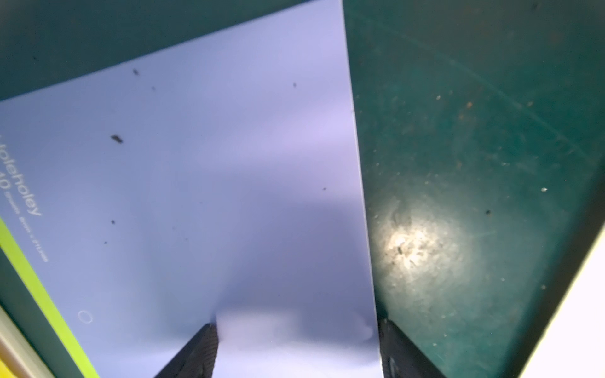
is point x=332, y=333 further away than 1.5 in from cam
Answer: yes
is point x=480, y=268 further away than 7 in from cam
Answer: no
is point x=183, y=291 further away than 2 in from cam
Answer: yes
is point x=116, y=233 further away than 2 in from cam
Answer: yes
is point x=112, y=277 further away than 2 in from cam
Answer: yes
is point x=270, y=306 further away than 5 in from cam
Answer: no
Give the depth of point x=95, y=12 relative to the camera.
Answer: 3 in
